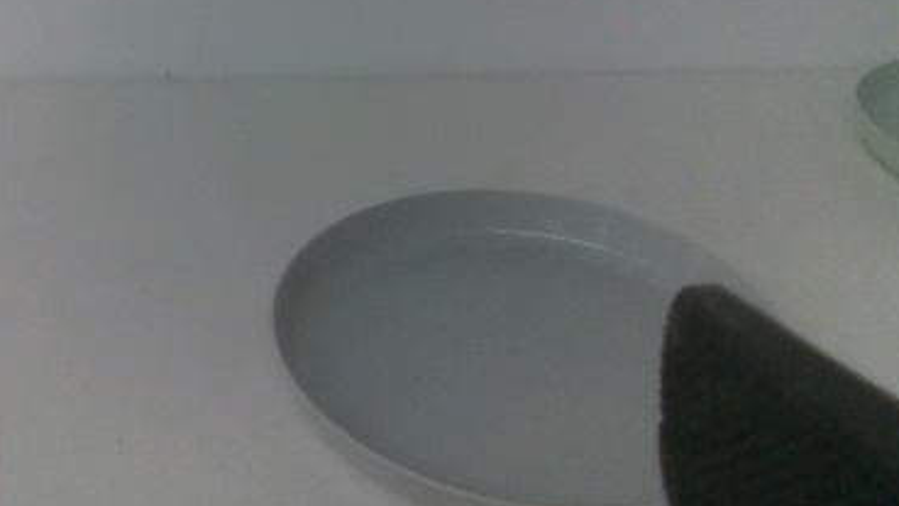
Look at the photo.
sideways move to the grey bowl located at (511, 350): 7.7 cm right
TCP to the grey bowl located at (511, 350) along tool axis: 24.2 cm
